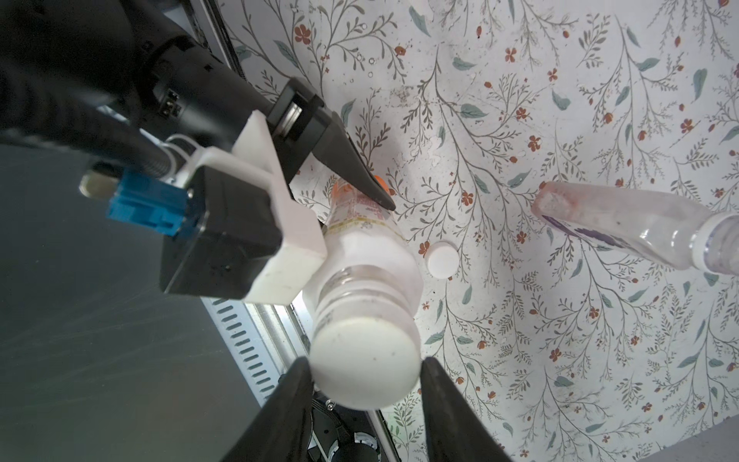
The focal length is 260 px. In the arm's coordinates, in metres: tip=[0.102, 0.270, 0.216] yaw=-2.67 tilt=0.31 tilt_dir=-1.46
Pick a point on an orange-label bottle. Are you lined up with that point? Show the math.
Orange-label bottle: at (372, 264)
Where the gripper would land: (368, 373)
Gap right in the picture ≈ 0.003 m
Gap up in the picture ≈ 0.033 m
Picture right, in the arm's axes = (cos(yaw), sin(yaw)) = (cos(-2.67), sin(-2.67)) = (-0.891, -0.454)
Picture up, in the arm's axes = (-sin(yaw), cos(yaw)) = (0.454, -0.891)
Move = gap right * picture right + gap up * picture up = 0.003 * (-0.891, -0.454) + 0.033 * (0.454, -0.891) = (0.012, -0.031) m
Target = tip + move = (0.102, 0.270) + (0.012, -0.031) = (0.114, 0.239) m
Length of the move = sqrt(0.012^2 + (-0.031)^2) = 0.033 m
Lined up (within 0.02 m)? 0.033 >= 0.02, so no
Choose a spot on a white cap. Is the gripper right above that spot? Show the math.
White cap: at (365, 351)
Where the gripper would land: (368, 373)
Gap right in the picture ≈ -0.002 m
Gap up in the picture ≈ 0.014 m
Picture right, in the arm's axes = (cos(yaw), sin(yaw)) = (cos(-2.67), sin(-2.67)) = (-0.891, -0.454)
Picture up, in the arm's axes = (-sin(yaw), cos(yaw)) = (0.454, -0.891)
Move = gap right * picture right + gap up * picture up = -0.002 * (-0.891, -0.454) + 0.014 * (0.454, -0.891) = (0.008, -0.012) m
Target = tip + move = (0.102, 0.270) + (0.008, -0.012) = (0.110, 0.258) m
Length of the move = sqrt(0.008^2 + (-0.012)^2) = 0.014 m
Lined up (within 0.02 m)? 0.014 < 0.02, so yes
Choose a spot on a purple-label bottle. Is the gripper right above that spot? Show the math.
Purple-label bottle: at (624, 228)
Where the gripper would land: (368, 373)
Gap right in the picture ≈ 0.221 m
Gap up in the picture ≈ 0.030 m
Picture right, in the arm's axes = (cos(yaw), sin(yaw)) = (cos(-2.67), sin(-2.67)) = (-0.891, -0.454)
Picture up, in the arm's axes = (-sin(yaw), cos(yaw)) = (0.454, -0.891)
Move = gap right * picture right + gap up * picture up = 0.221 * (-0.891, -0.454) + 0.030 * (0.454, -0.891) = (-0.183, -0.127) m
Target = tip + move = (0.102, 0.270) + (-0.183, -0.127) = (-0.081, 0.143) m
Length of the move = sqrt((-0.183)^2 + (-0.127)^2) = 0.223 m
Lined up (within 0.02 m)? 0.223 >= 0.02, so no
